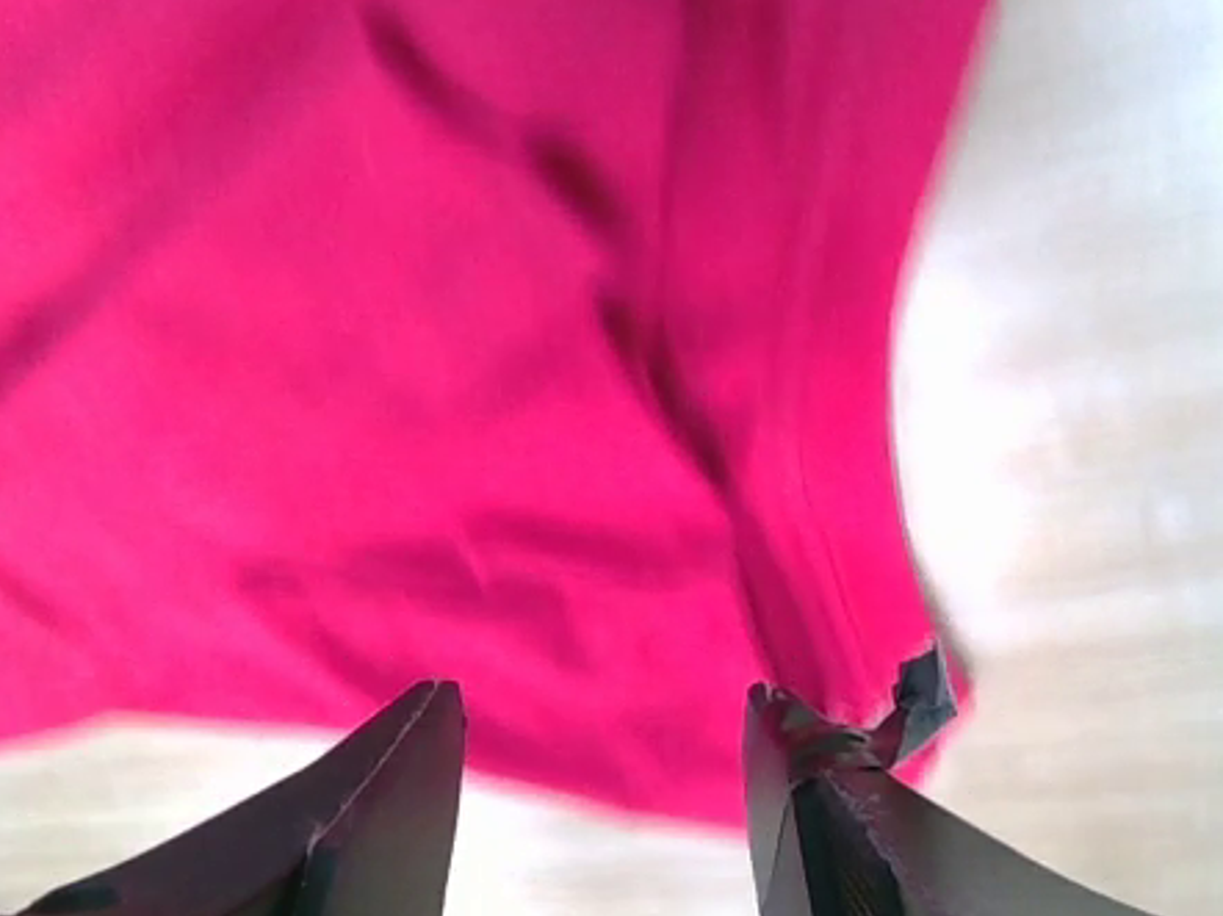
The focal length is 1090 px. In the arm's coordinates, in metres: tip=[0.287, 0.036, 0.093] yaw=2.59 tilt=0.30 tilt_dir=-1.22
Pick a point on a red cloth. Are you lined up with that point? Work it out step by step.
Red cloth: at (272, 311)
Going straight down, the gripper lands at: (703, 408)
Error right in the picture ≈ -0.084 m
Error up in the picture ≈ 0.014 m
Picture right, in the arm's axes = (cos(yaw), sin(yaw)) = (cos(2.59), sin(2.59)) = (-0.852, 0.524)
Picture up, in the arm's axes = (-sin(yaw), cos(yaw)) = (-0.524, -0.852)
Move = error right × picture right + error up × picture up = -0.084 × (-0.852, 0.524) + 0.014 × (-0.524, -0.852) = (0.064, -0.056) m
Target = tip + move = (0.287, 0.036) + (0.064, -0.056) = (0.351, -0.020) m
Distance to move = √(0.064² + (-0.056)²) = 0.085 m
Lined up (within 0.02 m)? 0.085 ≥ 0.02, so no
